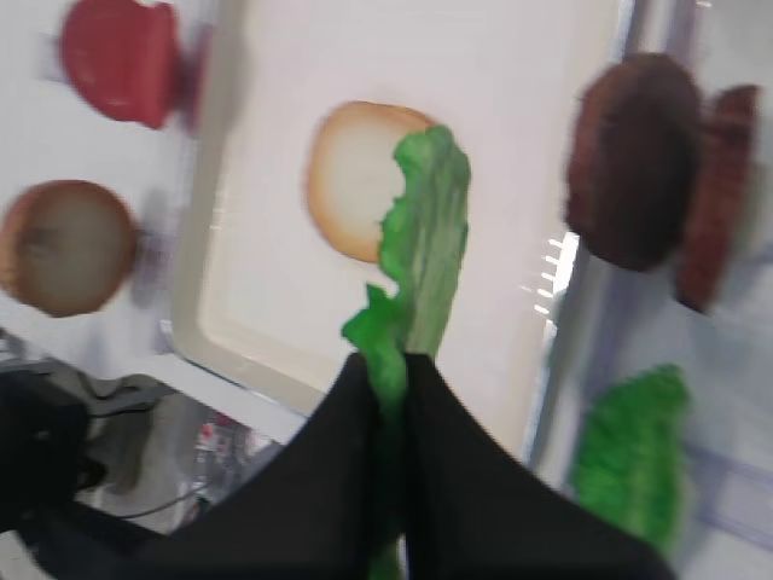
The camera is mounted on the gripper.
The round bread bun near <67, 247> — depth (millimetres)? about 388 millimetres
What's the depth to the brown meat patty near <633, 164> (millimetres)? about 245 millimetres
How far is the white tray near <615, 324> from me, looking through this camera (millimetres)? about 309 millimetres
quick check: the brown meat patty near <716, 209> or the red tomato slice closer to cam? the brown meat patty
